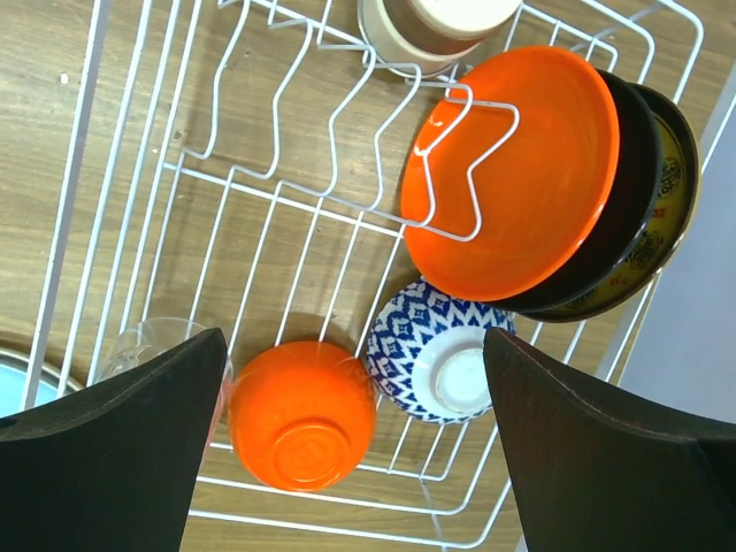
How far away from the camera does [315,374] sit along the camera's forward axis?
300 millimetres

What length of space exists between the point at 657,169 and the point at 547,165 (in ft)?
0.168

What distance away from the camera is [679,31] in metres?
0.347

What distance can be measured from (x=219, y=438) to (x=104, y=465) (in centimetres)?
30.1

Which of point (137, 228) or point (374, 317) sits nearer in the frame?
point (137, 228)

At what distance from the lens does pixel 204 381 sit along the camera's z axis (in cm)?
13.0

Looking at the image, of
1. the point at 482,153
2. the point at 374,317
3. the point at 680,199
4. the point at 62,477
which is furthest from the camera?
the point at 374,317

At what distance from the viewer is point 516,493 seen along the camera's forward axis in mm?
117

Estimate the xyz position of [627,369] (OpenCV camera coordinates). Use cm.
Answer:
(25.5, 9.1, 44.6)

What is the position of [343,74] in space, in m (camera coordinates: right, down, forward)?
(-0.019, -0.140, 0.308)

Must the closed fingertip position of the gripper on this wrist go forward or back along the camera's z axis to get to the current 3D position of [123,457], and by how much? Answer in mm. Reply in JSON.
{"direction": "back", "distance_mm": 60}

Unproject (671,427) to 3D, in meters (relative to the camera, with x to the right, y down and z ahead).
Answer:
(0.045, 0.022, 0.067)

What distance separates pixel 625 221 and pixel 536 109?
0.078 metres

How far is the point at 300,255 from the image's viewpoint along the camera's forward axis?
33.5cm

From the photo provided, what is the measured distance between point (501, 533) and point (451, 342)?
0.884 ft

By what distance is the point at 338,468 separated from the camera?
11.89 inches

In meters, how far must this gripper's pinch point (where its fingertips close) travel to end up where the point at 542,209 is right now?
0.148

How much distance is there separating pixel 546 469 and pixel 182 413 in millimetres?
89

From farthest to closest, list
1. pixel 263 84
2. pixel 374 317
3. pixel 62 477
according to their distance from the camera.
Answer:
pixel 374 317, pixel 263 84, pixel 62 477

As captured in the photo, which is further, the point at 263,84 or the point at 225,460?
the point at 225,460

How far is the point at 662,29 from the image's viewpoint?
34.4cm

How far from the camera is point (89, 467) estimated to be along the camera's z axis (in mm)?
78

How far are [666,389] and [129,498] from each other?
458 mm

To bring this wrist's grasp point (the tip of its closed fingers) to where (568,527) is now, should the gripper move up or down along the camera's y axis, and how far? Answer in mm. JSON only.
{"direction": "down", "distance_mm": 29}

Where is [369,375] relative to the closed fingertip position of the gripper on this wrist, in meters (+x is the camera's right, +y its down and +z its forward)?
(0.005, 0.052, 0.185)

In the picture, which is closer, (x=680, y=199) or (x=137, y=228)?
(x=680, y=199)

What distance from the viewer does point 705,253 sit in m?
0.396
